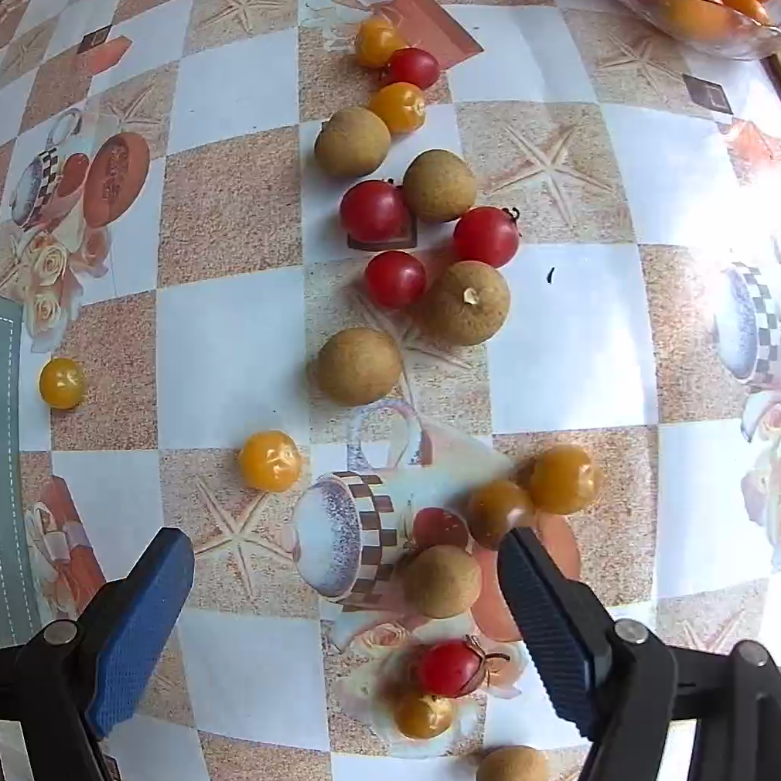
- I need the width of the red tomato located at (396, 279).
- 1.9 centimeters
